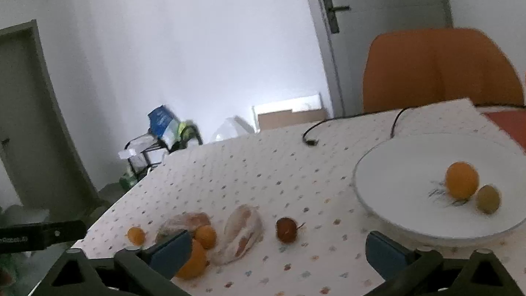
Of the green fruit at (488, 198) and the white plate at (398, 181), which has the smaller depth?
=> The green fruit.
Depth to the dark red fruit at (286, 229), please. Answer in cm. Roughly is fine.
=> 26 cm.
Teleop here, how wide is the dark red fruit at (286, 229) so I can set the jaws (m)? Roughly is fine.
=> 0.02 m.
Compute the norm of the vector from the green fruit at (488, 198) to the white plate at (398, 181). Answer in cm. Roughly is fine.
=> 11 cm.
